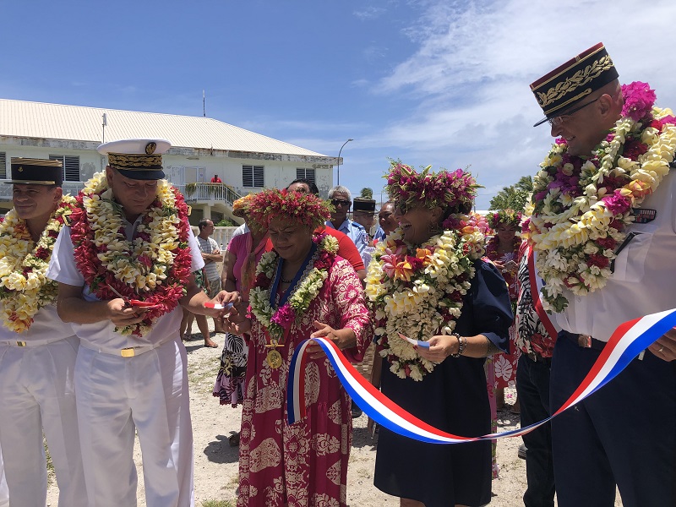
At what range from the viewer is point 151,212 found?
3.73m

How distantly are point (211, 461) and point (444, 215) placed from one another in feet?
12.1

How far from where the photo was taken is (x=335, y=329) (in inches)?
139

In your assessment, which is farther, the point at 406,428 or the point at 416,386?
the point at 416,386

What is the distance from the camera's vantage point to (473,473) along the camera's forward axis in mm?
3064

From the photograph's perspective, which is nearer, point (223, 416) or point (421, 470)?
point (421, 470)

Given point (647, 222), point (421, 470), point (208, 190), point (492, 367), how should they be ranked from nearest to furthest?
point (647, 222), point (421, 470), point (492, 367), point (208, 190)

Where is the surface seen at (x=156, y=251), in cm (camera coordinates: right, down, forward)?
(-129, -2, 359)

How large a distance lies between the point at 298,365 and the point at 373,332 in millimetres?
569

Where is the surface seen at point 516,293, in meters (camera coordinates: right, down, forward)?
(1.96, 0.44, 5.53)

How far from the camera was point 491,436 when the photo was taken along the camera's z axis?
2.55m

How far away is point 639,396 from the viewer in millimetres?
2326

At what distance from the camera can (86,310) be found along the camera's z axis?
3297 millimetres

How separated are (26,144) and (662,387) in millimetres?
33219

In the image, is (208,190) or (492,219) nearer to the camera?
(492,219)

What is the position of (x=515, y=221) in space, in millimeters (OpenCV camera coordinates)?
(2093, -373, 5922)

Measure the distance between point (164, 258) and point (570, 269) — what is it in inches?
103

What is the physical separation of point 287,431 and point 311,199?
160 cm

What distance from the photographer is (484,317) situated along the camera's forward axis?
122 inches

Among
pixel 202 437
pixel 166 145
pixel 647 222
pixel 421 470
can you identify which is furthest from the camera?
pixel 202 437

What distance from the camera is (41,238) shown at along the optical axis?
4.01 meters

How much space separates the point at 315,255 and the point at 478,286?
1190 millimetres

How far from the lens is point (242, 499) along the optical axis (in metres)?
3.53
